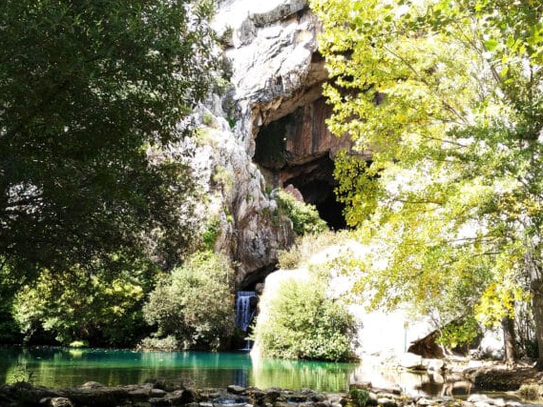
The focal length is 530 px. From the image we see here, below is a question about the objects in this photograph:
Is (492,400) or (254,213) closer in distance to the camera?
(492,400)

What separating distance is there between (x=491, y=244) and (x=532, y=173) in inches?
179

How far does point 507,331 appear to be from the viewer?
14.6 meters

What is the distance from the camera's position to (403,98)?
10.7 m

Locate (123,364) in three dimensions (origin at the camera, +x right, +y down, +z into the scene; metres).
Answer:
(-5.02, 5.47, 17.72)

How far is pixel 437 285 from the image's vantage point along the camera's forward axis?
1216cm

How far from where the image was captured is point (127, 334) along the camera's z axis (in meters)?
28.2

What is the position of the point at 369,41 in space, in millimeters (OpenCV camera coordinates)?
(1907, -3147, 10340)

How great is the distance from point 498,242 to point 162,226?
293 inches

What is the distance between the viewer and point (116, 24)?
4.97m

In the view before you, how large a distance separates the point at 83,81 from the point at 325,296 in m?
19.3

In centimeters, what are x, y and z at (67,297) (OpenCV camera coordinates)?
(-356, 165, 913)

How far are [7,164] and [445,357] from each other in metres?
17.4

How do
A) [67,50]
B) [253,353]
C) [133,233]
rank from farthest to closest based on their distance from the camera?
[253,353], [133,233], [67,50]

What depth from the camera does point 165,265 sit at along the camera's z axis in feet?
95.9

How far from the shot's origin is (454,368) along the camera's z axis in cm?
1704

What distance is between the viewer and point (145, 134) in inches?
273

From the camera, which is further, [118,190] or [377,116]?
[377,116]

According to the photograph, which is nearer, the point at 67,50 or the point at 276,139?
the point at 67,50

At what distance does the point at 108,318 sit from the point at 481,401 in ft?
65.4

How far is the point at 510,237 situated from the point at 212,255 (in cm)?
2080

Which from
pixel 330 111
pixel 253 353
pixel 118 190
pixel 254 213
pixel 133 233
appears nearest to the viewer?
pixel 118 190

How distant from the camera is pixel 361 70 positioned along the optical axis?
35.1 ft
